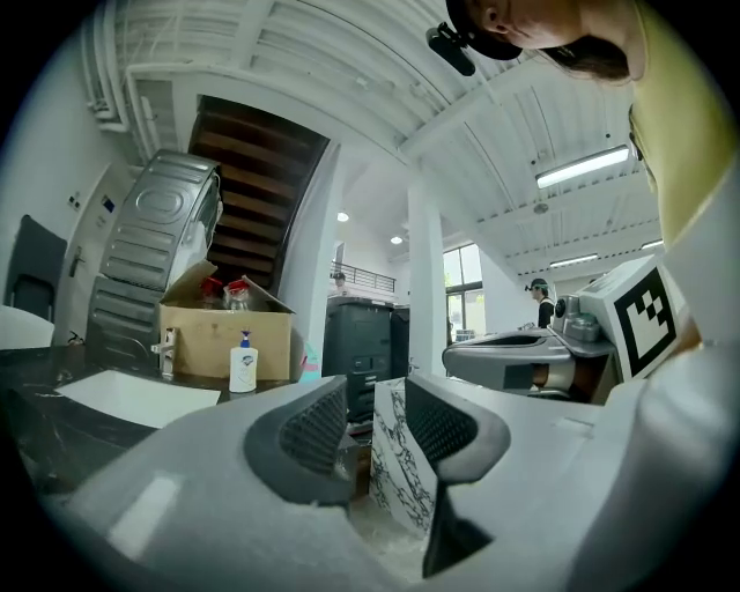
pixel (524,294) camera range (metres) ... 4.73
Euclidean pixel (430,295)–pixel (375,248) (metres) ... 6.14
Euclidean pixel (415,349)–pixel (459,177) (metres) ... 2.09
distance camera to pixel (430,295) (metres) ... 1.35
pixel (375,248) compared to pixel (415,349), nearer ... pixel (415,349)
